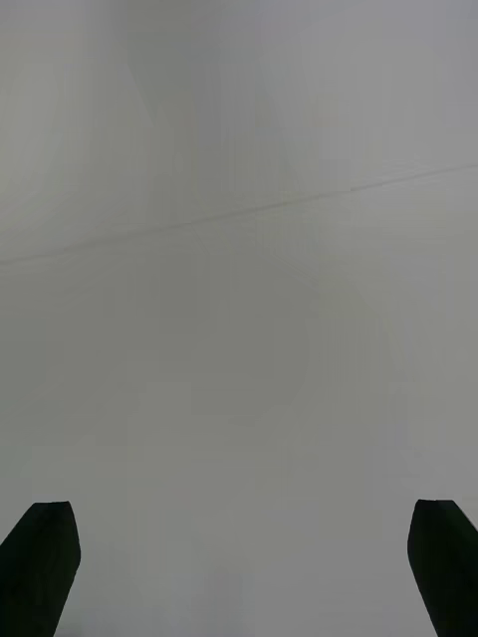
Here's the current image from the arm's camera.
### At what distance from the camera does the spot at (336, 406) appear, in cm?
30.3 cm

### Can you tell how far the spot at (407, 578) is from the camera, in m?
0.272 m

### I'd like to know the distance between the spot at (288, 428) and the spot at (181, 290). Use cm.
14.6 cm

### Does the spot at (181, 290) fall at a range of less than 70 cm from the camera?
yes

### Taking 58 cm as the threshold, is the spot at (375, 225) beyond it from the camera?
no

